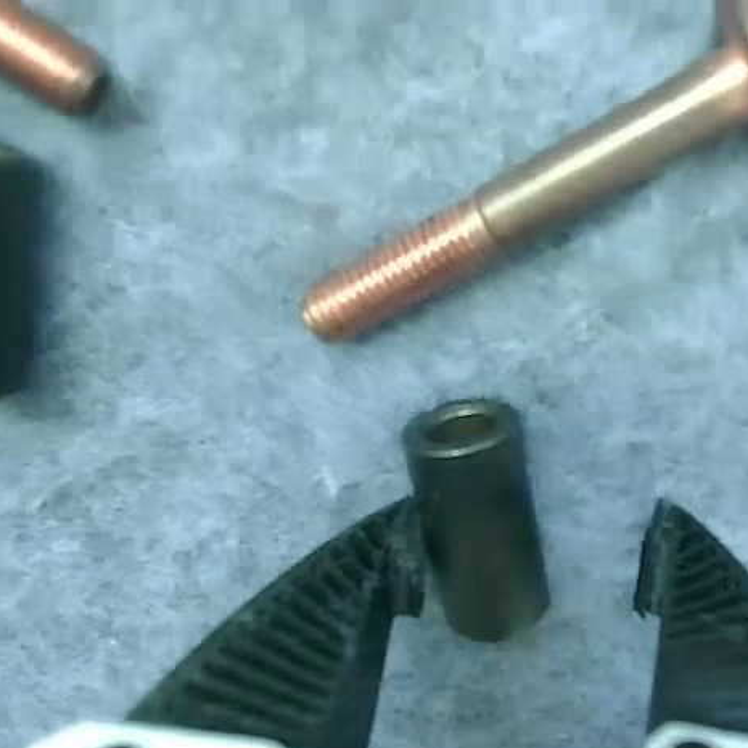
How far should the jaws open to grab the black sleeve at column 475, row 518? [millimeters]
17 millimeters.
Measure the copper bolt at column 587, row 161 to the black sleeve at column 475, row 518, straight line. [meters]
0.051 meters.
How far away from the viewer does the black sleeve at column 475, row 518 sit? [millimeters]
105 millimeters.
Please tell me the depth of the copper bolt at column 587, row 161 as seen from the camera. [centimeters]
9.1 centimeters.
